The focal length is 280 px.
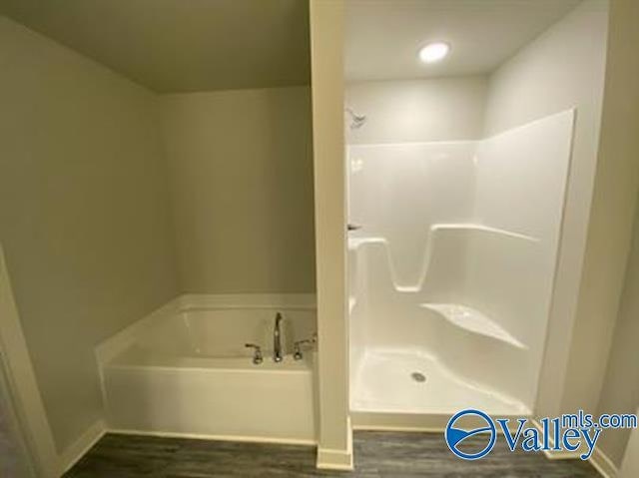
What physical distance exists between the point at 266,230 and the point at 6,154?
145 cm

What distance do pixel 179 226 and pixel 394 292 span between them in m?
1.88

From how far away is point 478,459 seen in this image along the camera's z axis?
4.57 feet

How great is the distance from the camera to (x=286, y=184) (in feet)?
7.34

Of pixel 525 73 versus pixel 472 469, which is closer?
pixel 472 469

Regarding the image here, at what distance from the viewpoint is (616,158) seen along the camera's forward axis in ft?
3.79

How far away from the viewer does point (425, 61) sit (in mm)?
1826

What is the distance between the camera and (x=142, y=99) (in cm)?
203

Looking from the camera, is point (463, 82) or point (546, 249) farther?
point (463, 82)

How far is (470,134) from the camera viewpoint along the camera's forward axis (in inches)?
85.8

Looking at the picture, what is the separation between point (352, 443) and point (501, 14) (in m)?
2.26

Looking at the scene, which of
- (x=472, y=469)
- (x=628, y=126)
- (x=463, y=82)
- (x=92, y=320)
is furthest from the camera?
(x=463, y=82)

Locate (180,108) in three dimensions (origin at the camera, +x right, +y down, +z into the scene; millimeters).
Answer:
(-1099, -1032, 2219)

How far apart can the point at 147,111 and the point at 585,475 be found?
3329 millimetres

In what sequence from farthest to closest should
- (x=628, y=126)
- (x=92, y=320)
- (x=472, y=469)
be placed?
(x=92, y=320) > (x=472, y=469) > (x=628, y=126)

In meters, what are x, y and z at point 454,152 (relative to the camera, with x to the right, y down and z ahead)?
(1.05, -0.67, 2.19)

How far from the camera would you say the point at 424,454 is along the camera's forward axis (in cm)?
142

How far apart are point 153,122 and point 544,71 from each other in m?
2.57

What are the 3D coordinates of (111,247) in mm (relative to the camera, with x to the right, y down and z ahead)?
(-1275, 55, 1723)

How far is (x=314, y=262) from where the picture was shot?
229cm

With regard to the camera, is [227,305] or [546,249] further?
[227,305]

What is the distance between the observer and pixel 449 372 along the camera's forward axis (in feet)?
6.79

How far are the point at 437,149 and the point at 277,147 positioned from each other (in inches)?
49.5
